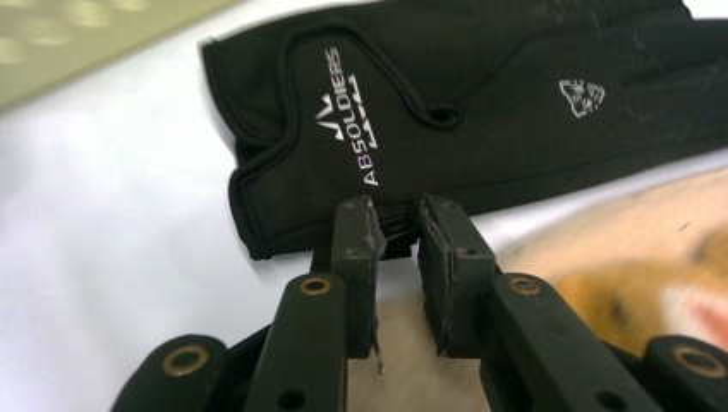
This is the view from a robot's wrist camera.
How far away from the viewer does the spot at (95, 294) sit? -> 11 centimetres
Range to the spot at (344, 64)? -> 12 centimetres
I want the one farther from the camera, the spot at (42, 323) or the spot at (189, 115). -> the spot at (189, 115)
From the camera, how far is the spot at (145, 74)? -> 15 centimetres
Which sits further from the lens, the spot at (721, 136) or the spot at (48, 79)? -> the spot at (48, 79)
